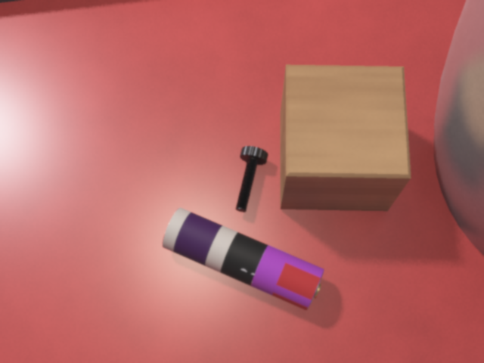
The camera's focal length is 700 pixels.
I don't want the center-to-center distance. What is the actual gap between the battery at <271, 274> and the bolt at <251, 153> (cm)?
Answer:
1.0
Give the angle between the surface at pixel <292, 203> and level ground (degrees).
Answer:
90
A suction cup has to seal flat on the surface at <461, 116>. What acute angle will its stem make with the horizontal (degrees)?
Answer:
5
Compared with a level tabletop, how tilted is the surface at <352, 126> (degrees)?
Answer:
0
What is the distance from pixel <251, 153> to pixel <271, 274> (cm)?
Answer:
5.4
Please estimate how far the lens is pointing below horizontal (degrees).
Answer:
71
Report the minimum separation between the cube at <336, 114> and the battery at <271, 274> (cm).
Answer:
1.9
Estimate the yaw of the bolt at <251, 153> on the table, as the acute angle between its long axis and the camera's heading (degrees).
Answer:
14
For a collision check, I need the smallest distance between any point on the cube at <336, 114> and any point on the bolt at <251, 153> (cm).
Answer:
0.5
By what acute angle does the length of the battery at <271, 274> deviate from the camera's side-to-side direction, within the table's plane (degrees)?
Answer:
24
